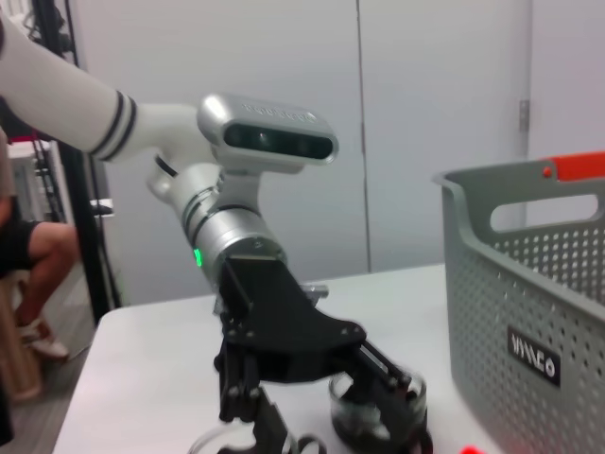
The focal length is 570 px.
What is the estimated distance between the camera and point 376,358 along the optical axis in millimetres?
363

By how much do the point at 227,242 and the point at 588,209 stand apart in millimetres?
534

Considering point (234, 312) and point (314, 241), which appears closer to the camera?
point (234, 312)

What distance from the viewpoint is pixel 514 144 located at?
887 millimetres

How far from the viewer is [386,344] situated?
1.995ft

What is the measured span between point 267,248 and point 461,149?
55.6 cm

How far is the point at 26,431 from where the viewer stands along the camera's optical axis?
1.871 meters

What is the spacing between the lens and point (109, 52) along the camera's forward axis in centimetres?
81.9

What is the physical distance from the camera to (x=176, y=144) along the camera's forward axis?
48.1 centimetres

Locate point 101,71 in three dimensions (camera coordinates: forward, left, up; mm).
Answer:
(826, 295, 227)

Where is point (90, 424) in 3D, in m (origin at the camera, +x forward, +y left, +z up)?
(0.513, 0.194, -0.172)

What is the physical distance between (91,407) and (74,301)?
97.72 inches

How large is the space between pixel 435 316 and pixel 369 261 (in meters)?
0.272

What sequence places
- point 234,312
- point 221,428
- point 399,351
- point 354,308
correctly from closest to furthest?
1. point 234,312
2. point 221,428
3. point 399,351
4. point 354,308

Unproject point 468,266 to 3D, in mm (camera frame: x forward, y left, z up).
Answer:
(436, -121, -27)

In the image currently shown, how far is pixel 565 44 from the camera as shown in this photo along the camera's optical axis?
75.4 cm

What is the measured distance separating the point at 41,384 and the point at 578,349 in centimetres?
221.9

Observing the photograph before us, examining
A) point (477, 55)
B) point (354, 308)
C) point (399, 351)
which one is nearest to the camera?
point (399, 351)

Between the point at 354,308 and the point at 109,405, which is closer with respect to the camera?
the point at 109,405

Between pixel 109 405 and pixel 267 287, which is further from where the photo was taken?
pixel 109 405

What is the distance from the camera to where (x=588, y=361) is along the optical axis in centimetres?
31.2

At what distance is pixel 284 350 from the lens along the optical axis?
0.344m

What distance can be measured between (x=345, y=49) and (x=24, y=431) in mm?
1691
